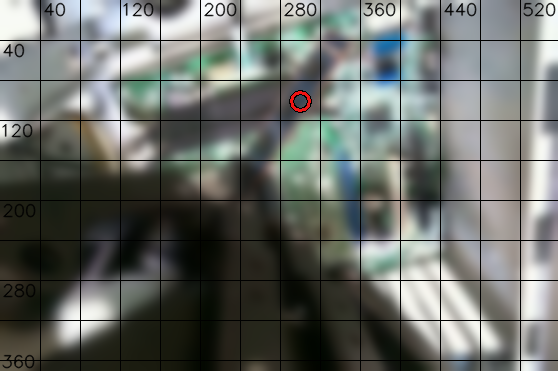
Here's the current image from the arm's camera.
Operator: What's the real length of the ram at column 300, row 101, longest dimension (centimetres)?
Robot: 5.3
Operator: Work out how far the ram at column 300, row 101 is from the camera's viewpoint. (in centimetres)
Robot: 14.6
